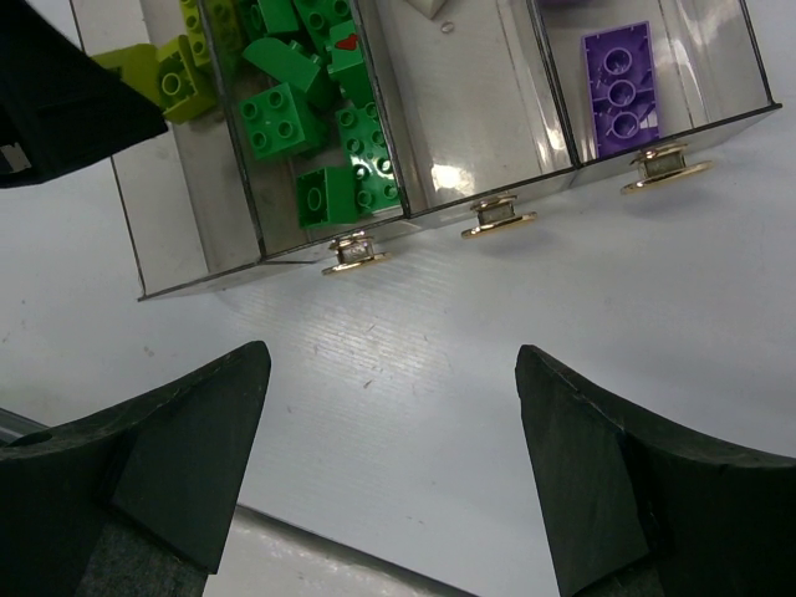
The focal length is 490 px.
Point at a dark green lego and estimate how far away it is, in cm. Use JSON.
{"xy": [282, 127], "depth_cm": 25.3}
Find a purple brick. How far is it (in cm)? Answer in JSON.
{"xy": [620, 65], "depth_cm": 24.5}
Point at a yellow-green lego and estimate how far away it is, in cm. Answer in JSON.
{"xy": [187, 90], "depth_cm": 30.2}
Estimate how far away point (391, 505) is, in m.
0.311
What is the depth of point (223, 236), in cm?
32.6
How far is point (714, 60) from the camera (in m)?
0.250
